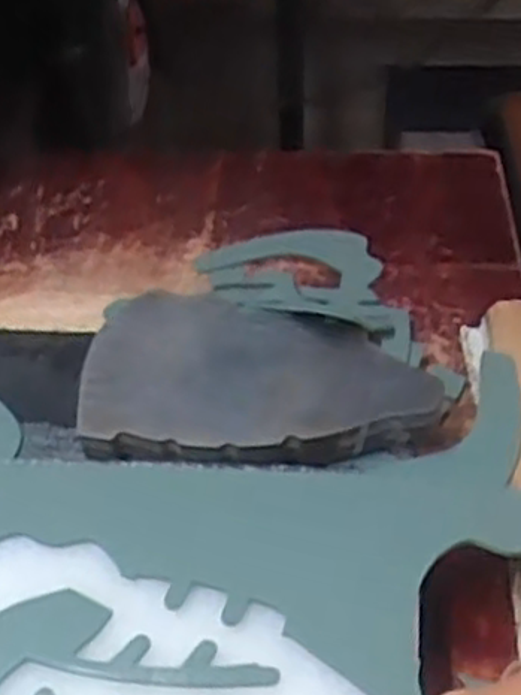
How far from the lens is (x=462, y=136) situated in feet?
7.423

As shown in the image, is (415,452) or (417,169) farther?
(417,169)

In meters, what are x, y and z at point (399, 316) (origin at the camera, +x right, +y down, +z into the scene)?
(0.087, -0.018, 0.623)

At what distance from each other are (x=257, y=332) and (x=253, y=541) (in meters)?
0.142

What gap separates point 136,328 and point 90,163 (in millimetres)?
284

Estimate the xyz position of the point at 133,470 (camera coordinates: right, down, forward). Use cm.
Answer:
(-6.1, 5.9, 46.1)

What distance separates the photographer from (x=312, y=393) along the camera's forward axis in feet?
1.696

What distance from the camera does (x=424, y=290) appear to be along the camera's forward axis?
2.150 ft

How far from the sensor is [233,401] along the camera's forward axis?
521 mm

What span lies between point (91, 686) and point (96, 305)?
12.81 inches

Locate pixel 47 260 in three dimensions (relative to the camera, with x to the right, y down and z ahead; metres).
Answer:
(-0.151, -0.059, 0.701)

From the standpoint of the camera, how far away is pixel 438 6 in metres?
1.695

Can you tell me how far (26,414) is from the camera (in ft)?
1.802

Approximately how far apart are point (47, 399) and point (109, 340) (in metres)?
0.050

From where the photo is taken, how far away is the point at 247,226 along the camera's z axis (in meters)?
0.739

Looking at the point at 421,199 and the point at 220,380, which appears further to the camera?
the point at 421,199

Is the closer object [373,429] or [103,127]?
[373,429]

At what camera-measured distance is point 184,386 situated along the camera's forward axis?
532 mm

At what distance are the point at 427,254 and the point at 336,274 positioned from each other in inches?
2.95

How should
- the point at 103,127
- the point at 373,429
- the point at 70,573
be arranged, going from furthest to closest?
1. the point at 103,127
2. the point at 373,429
3. the point at 70,573

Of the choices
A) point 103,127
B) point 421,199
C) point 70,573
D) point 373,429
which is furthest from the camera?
point 103,127

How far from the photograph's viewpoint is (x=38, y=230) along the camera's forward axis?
730 mm

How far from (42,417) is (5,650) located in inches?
7.38
